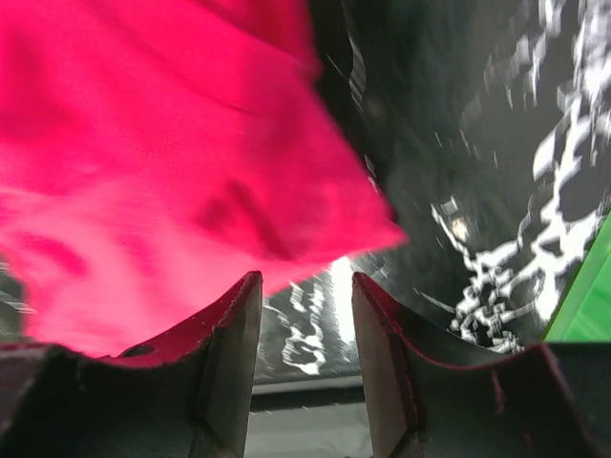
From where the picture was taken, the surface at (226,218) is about 152 mm away.
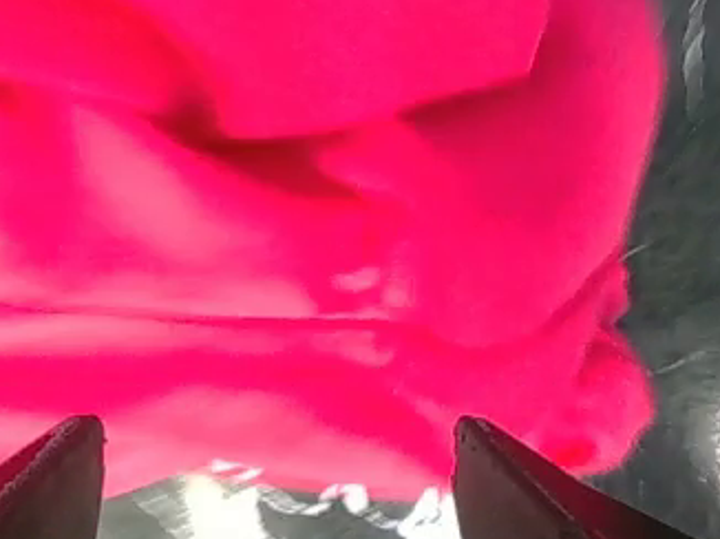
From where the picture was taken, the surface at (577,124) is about 163 mm away.
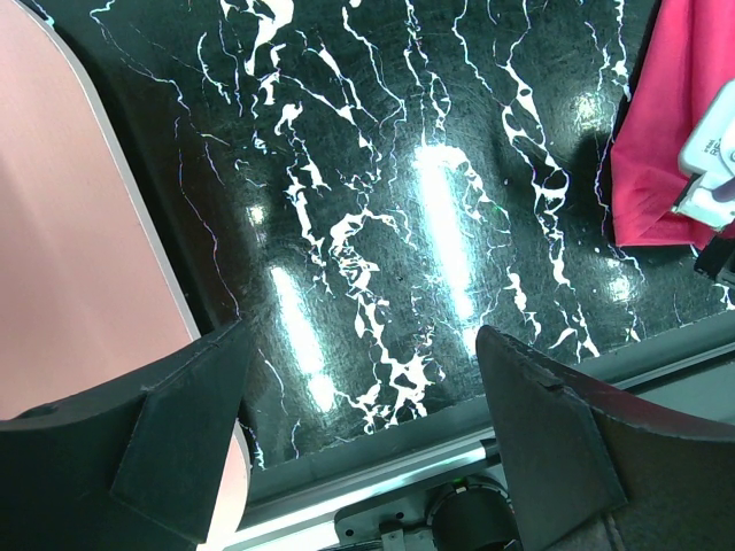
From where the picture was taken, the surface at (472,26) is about 273 mm away.
